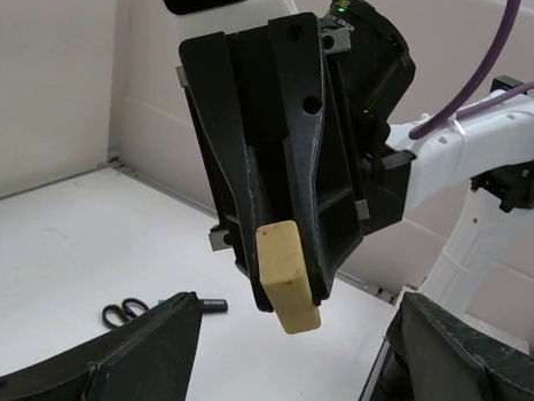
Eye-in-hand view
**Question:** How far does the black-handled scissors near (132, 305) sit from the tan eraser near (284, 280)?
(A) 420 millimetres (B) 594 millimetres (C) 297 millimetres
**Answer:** (B)

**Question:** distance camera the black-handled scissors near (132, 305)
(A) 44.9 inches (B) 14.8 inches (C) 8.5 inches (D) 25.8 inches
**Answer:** (D)

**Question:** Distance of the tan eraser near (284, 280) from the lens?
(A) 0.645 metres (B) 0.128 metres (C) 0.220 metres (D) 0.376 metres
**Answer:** (B)

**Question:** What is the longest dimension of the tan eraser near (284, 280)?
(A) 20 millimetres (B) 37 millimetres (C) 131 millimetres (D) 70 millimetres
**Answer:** (B)

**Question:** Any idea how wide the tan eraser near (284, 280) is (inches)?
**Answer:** 0.5 inches

